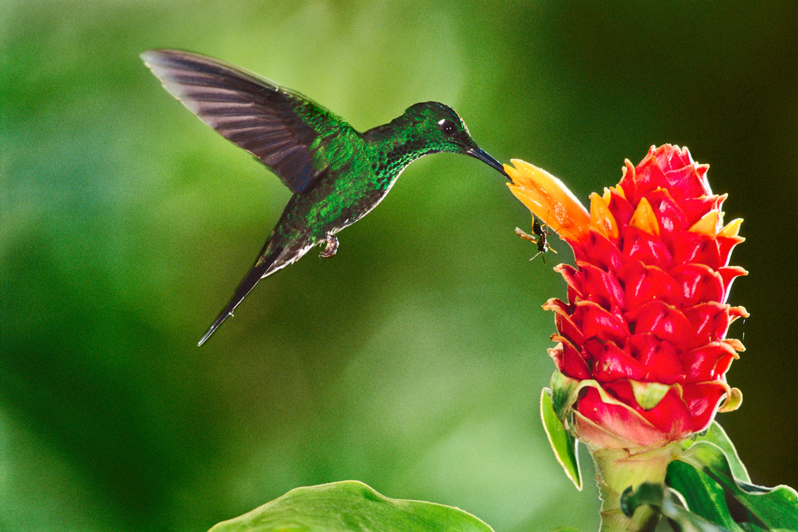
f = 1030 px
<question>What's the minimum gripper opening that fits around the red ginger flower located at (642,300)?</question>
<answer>I'd say 0.047 metres.</answer>
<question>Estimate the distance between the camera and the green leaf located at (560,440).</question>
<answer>About 0.259 metres.</answer>
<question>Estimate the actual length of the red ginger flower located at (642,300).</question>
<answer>0.067 metres.</answer>
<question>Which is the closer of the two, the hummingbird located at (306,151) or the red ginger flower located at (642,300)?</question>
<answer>The red ginger flower.</answer>
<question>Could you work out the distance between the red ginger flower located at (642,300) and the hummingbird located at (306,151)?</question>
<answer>About 0.131 metres, straight-line.</answer>
